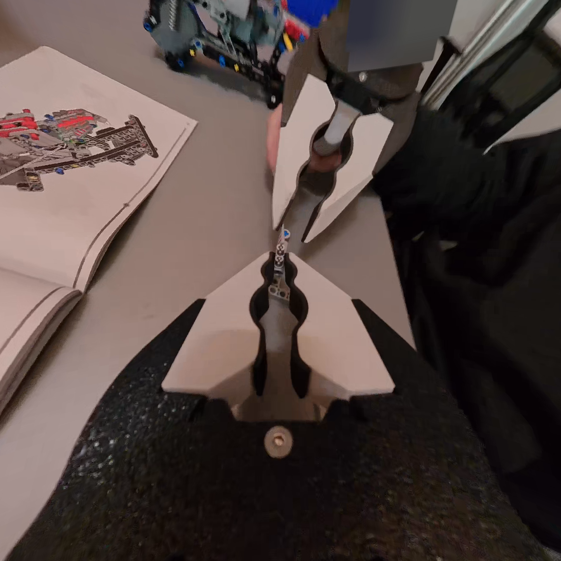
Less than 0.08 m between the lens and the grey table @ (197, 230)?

no

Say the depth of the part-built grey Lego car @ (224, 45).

0.260 m

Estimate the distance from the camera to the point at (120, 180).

0.169 m

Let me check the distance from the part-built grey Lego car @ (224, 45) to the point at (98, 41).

0.122 m

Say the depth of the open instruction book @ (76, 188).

0.149 m

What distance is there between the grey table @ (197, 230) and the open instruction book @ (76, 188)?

0.076 m

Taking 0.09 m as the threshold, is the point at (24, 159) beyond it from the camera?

yes

